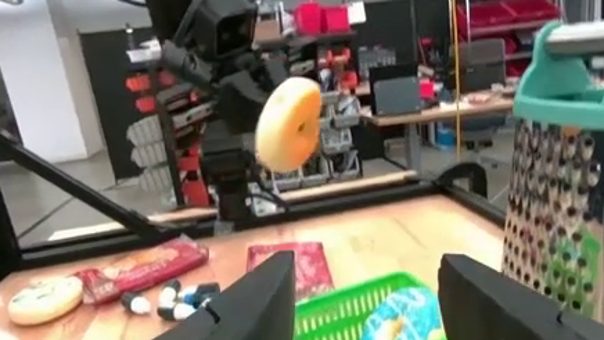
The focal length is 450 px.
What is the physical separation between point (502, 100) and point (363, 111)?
77.7 centimetres

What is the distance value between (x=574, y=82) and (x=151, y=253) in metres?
0.562

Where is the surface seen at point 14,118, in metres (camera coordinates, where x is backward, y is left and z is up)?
(-5.136, 3.194, 0.563)

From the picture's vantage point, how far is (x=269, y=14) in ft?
7.760

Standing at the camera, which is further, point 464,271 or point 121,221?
point 121,221

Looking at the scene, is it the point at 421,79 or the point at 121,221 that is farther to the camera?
the point at 421,79

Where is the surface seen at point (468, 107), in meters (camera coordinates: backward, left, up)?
(-2.330, -0.877, 0.325)

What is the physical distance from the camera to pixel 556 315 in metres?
0.068

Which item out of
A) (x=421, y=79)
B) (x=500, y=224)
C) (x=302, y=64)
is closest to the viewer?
(x=302, y=64)

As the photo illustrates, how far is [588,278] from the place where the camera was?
303mm

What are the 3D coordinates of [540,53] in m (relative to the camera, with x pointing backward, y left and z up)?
(-0.360, -0.195, 0.095)

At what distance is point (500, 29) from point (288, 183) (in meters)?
3.233

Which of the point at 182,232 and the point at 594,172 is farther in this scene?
the point at 182,232

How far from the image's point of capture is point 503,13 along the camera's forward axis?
176.75 inches

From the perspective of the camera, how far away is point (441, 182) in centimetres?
78.0

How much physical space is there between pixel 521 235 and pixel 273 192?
1.633ft

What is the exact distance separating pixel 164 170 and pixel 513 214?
2572 millimetres

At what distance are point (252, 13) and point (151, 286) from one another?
1.185 feet

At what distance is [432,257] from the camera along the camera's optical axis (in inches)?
21.78

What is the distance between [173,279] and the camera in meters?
0.563

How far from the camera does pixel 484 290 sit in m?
0.079

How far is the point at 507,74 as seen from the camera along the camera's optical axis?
143.33 inches

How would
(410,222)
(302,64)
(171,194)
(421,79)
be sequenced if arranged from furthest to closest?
1. (171,194)
2. (421,79)
3. (410,222)
4. (302,64)
